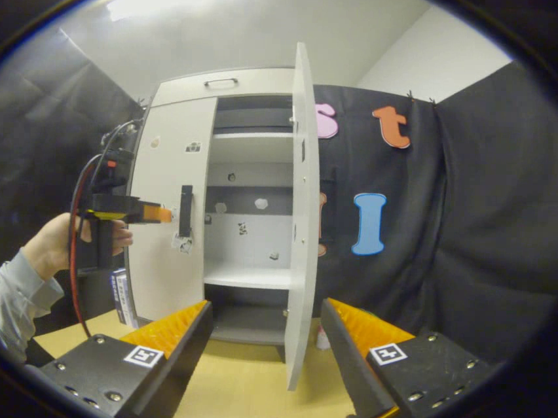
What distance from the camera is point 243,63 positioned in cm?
160.5

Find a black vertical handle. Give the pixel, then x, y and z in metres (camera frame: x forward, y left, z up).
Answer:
[185,209], at (0.474, 0.226, -0.001)

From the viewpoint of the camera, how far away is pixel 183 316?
113mm

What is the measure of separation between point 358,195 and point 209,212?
0.623 meters

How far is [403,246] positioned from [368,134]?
59.9 cm

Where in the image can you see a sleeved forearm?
(13, 296)

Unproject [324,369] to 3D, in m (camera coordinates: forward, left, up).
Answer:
(0.450, -0.150, -0.549)

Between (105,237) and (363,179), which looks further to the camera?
(363,179)

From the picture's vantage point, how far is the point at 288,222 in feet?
2.602

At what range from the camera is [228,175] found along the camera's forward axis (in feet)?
2.645

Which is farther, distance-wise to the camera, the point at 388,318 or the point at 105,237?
the point at 388,318

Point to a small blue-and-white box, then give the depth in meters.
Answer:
[121, 296], 0.565 meters

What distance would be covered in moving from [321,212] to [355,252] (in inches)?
9.71

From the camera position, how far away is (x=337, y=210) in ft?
2.820

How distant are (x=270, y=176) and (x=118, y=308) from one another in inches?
34.44

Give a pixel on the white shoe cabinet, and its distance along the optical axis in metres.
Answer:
[187, 84], 0.563 metres

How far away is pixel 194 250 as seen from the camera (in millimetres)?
503

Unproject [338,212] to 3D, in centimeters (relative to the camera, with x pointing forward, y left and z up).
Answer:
(85.9, -25.0, -1.8)

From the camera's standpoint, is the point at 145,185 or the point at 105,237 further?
the point at 145,185

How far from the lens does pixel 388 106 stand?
0.854 metres

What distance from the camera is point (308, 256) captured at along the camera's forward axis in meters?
0.281

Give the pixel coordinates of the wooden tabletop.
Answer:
(252, 381)
